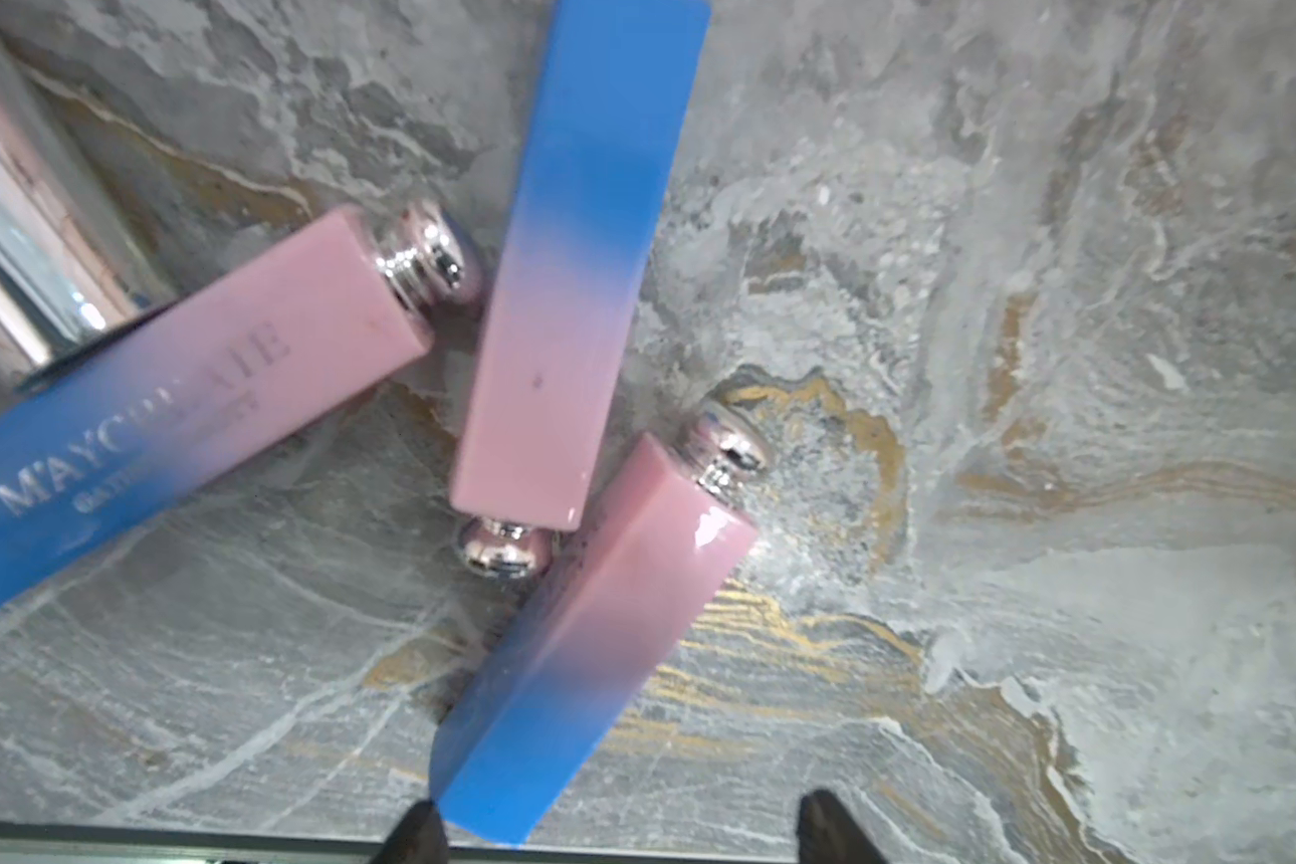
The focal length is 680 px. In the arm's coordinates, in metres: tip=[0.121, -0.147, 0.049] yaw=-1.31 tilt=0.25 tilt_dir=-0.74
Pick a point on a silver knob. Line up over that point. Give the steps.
Silver knob: pixel (502, 550)
Where the gripper would land: (602, 740)
Gap right in the image ≈ -0.014 m
Gap up in the image ≈ 0.032 m
Image right, in the arm's axes = (cos(yaw), sin(yaw)) = (cos(-1.31), sin(-1.31)) = (0.258, -0.966)
Image up, in the arm's axes = (-sin(yaw), cos(yaw)) = (0.966, 0.258)
Move = gap right * image right + gap up * image up = -0.014 * (0.258, -0.966) + 0.032 * (0.966, 0.258) = (0.027, 0.022) m
New position = tip + move = (0.121, -0.147) + (0.027, 0.022) = (0.148, -0.125) m
Distance to move = sqrt(0.027^2 + 0.022^2) = 0.035 m
Lined up before moving (within 0.02 m)? 0.035 >= 0.02, so no
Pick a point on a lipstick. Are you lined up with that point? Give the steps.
Lipstick: pixel (556, 232)
Where the gripper would land: (602, 740)
Gap right in the image ≈ -0.005 m
Gap up in the image ≈ 0.074 m
Image right, in the arm's axes = (cos(yaw), sin(yaw)) = (cos(-1.31), sin(-1.31)) = (0.258, -0.966)
Image up, in the arm's axes = (-sin(yaw), cos(yaw)) = (0.966, 0.258)
Move = gap right * image right + gap up * image up = -0.005 * (0.258, -0.966) + 0.074 * (0.966, 0.258) = (0.070, 0.024) m
New position = tip + move = (0.121, -0.147) + (0.070, 0.024) = (0.191, -0.123) m
Distance to move = sqrt(0.070^2 + 0.024^2) = 0.074 m
Lined up (within 0.02 m)? 0.074 >= 0.02, so no
